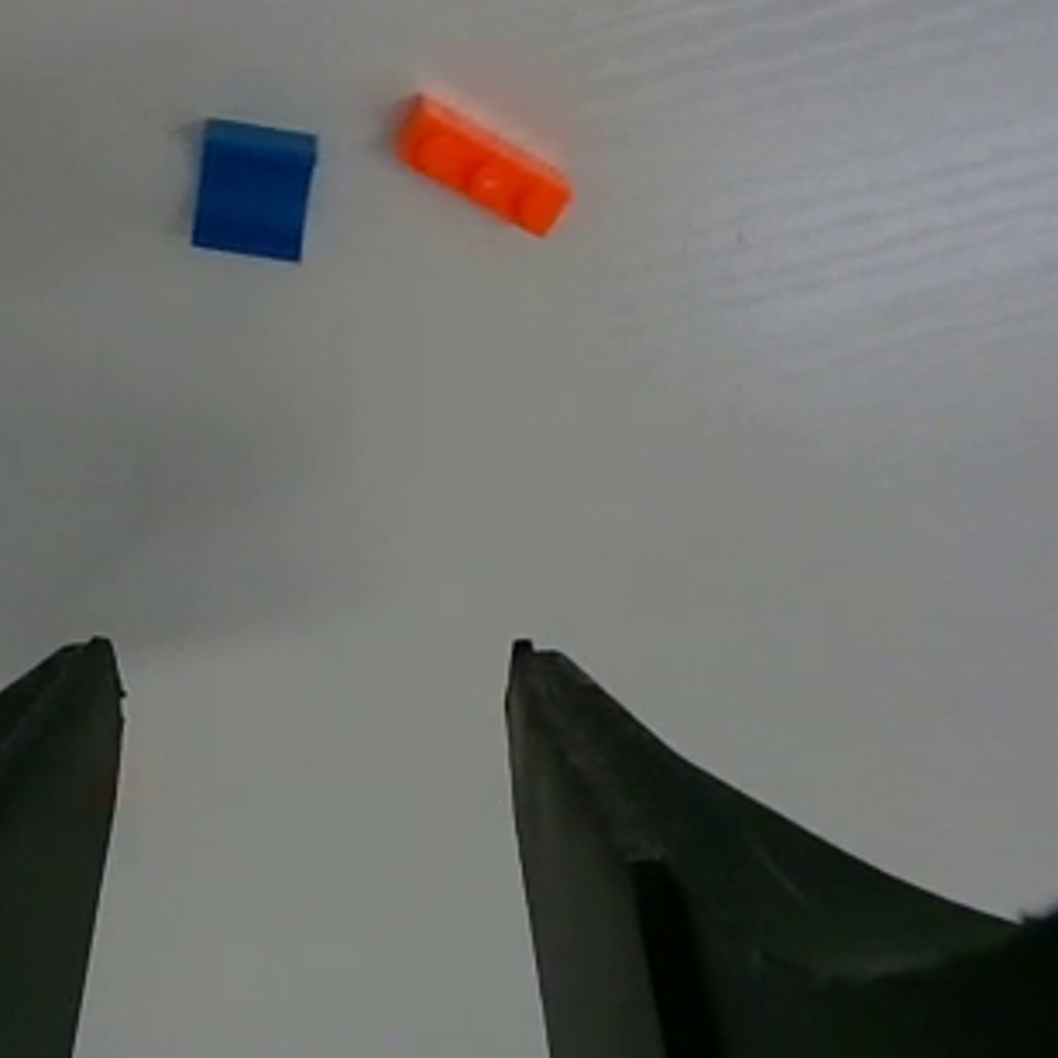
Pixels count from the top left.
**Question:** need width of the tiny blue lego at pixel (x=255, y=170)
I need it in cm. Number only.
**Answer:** 1.5

